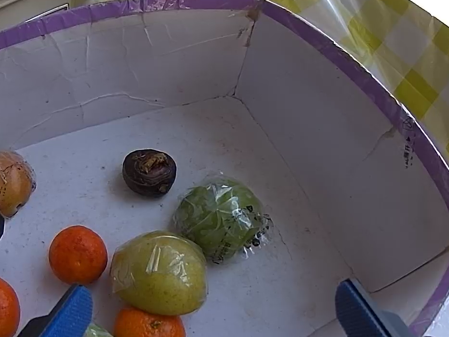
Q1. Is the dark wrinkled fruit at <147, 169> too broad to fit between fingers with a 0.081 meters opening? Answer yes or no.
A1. No

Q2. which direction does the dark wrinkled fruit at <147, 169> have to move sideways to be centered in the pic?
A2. Right

